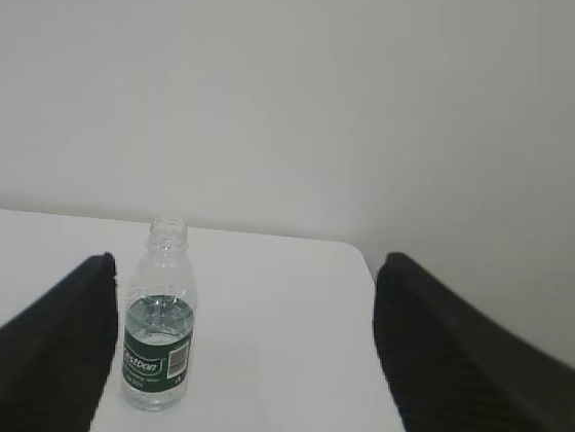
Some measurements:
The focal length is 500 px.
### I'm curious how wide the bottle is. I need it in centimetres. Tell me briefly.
Somewhere near 5.4 cm.

